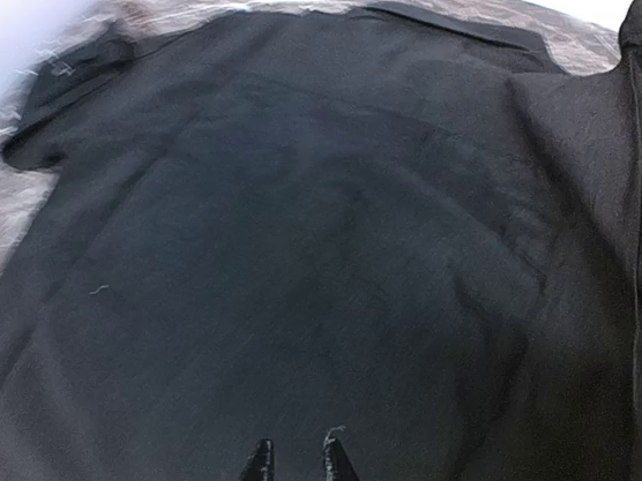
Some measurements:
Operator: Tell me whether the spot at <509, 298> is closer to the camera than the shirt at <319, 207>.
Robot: Yes.
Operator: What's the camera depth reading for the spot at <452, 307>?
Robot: 19.0 cm.
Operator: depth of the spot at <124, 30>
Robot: 39.7 cm.
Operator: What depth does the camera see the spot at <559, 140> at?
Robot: 21.4 cm.
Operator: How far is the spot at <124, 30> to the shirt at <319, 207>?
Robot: 37.8 cm.
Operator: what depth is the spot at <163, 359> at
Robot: 19.8 cm.
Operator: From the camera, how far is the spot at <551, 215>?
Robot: 20.5 cm.
